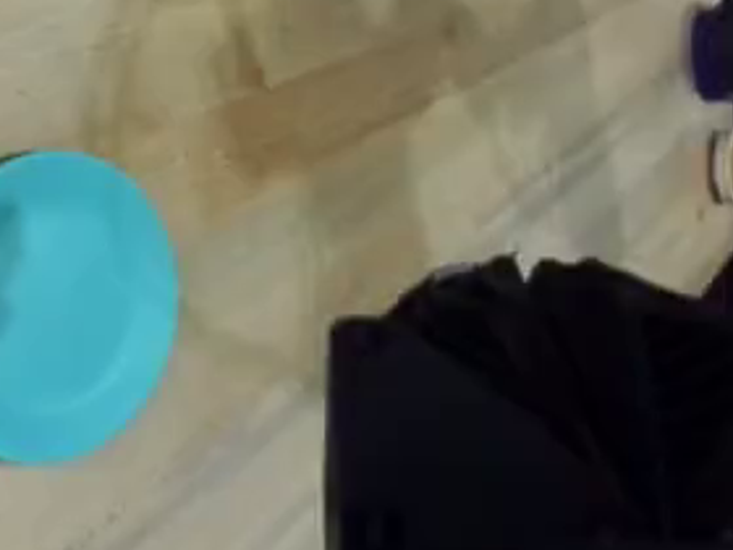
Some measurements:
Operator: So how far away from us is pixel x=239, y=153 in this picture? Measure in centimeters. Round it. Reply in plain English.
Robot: Pixel x=239, y=153 sits about 44 cm away.
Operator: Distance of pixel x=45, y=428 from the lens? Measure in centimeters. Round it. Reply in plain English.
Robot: 35 cm, roughly.
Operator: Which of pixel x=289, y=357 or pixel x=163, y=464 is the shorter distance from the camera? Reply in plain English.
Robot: Pixel x=163, y=464 is the nearer one.
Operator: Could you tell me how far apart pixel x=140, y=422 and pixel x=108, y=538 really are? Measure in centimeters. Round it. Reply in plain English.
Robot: They're about 5 cm apart.
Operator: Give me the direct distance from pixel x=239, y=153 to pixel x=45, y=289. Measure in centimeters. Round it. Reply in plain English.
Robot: I get 12 cm.
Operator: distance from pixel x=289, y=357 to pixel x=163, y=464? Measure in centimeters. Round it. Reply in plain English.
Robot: Around 9 cm.
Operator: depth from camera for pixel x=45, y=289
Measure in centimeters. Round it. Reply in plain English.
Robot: Around 35 cm.
